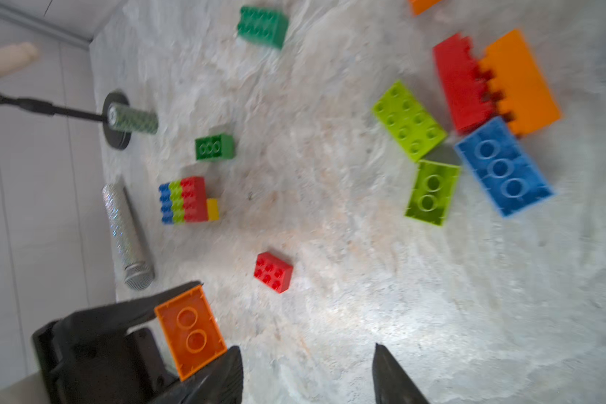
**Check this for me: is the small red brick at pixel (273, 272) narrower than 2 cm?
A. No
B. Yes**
A

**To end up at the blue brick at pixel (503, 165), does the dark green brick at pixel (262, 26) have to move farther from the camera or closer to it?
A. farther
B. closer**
B

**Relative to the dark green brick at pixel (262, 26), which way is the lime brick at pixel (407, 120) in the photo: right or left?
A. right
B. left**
A

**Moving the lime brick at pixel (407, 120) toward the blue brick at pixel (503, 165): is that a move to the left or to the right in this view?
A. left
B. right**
B

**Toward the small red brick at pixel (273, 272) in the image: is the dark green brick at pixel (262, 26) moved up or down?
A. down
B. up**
A

